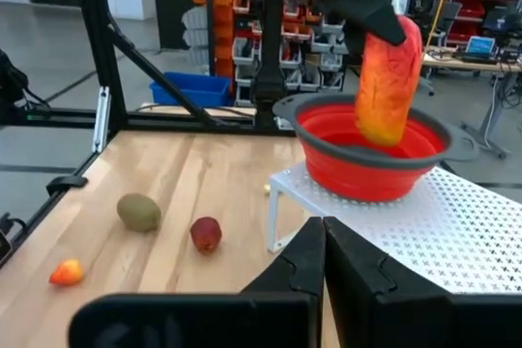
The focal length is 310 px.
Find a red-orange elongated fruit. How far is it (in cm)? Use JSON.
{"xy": [391, 62], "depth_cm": 27.5}
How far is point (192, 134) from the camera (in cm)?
77.8
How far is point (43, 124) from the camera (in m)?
0.740
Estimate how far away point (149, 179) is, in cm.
60.3
